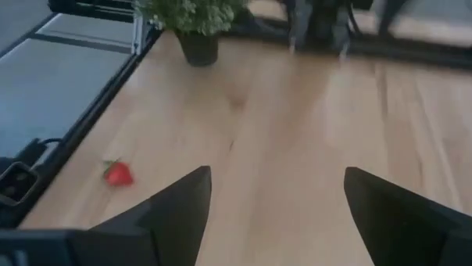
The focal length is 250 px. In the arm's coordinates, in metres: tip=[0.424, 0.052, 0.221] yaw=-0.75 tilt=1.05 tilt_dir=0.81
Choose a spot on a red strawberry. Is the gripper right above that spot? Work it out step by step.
Red strawberry: at (117, 175)
Spot straight below the gripper: below the image
Error right in the image ≈ -0.185 m
Error up in the image ≈ 0.123 m
Image right, in the arm's axes = (cos(yaw), sin(yaw)) = (cos(-0.75), sin(-0.75)) = (0.732, -0.682)
Image up, in the arm's axes = (-sin(yaw), cos(yaw)) = (0.682, 0.732)
Move = error right × image right + error up × image up = -0.185 × (0.732, -0.682) + 0.123 × (0.682, 0.732) = (-0.052, 0.216) m
Target = tip + move = (0.424, 0.052) + (-0.052, 0.216) = (0.372, 0.268) m
Distance to move = √((-0.052)² + 0.216²) = 0.222 m
Lined up (within 0.02 m)? 0.222 ≥ 0.02, so no
